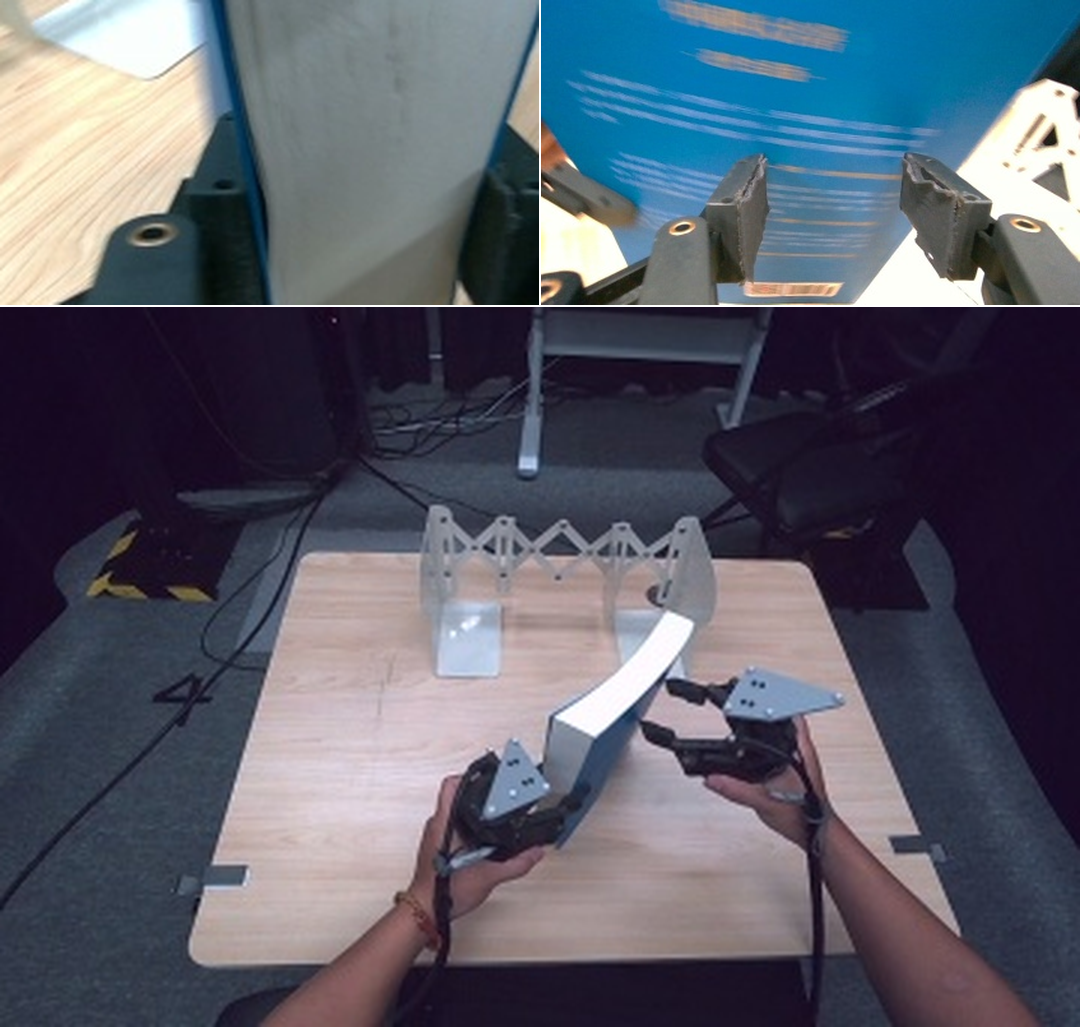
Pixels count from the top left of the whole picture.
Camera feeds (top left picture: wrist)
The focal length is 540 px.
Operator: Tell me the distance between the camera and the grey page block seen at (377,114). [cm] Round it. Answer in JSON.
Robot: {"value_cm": 7}
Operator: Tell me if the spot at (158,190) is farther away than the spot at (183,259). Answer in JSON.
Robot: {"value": true}
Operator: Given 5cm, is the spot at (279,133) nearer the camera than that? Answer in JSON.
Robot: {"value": false}
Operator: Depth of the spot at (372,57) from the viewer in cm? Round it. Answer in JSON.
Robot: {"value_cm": 7}
